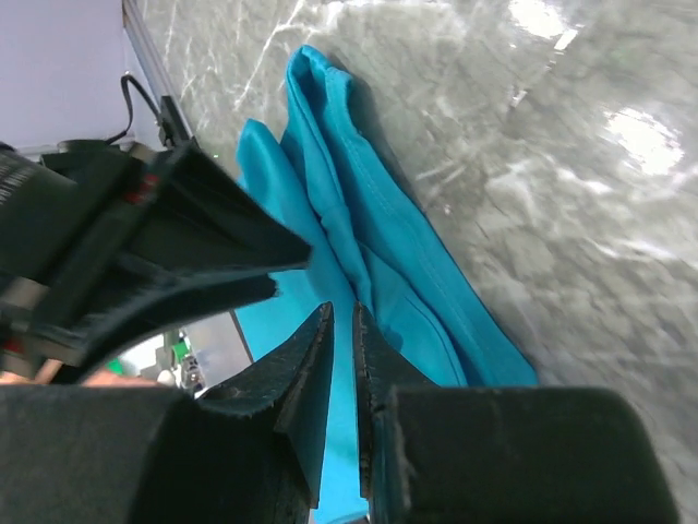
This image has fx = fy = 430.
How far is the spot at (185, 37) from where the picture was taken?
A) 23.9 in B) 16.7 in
B) 16.7 in
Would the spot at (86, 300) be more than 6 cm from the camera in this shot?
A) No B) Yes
B) Yes
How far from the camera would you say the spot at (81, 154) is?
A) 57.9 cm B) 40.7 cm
B) 40.7 cm
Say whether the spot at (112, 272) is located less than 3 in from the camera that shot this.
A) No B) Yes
A) No
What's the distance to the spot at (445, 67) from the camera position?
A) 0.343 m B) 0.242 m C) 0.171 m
C) 0.171 m
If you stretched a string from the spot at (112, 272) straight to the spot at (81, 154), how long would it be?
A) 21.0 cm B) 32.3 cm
B) 32.3 cm
